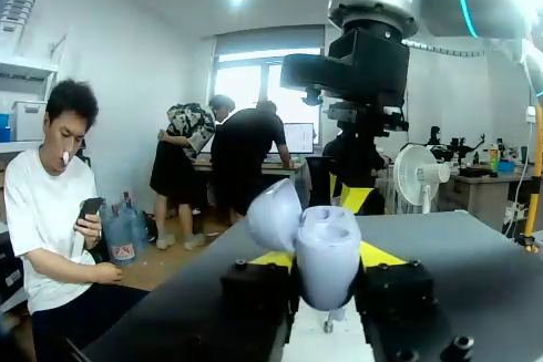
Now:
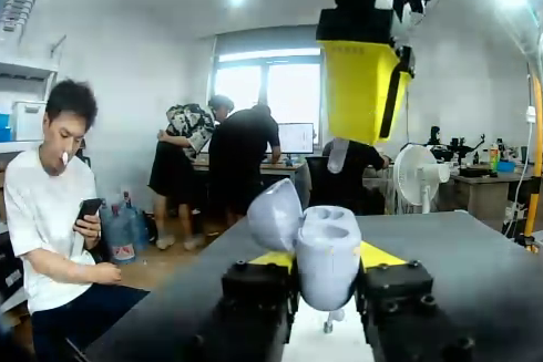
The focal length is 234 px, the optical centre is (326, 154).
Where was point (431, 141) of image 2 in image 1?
[431, 141]
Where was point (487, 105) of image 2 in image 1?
[487, 105]
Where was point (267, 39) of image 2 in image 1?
[267, 39]
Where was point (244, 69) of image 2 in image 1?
[244, 69]
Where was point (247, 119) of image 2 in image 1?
[249, 118]
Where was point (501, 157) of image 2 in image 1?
[501, 157]
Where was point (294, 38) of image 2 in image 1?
[293, 38]
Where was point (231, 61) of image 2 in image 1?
[231, 61]
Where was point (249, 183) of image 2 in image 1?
[252, 182]
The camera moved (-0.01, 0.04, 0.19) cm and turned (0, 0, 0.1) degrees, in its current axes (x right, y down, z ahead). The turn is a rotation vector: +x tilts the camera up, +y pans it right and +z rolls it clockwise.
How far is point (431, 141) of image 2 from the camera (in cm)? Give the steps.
In image 1: (431, 141)
Lens distortion: too large to triangulate
Depth: about 199.0 cm
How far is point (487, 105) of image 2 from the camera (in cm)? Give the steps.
In image 1: (487, 105)
Lens distortion: too large to triangulate
Depth: about 259.3 cm
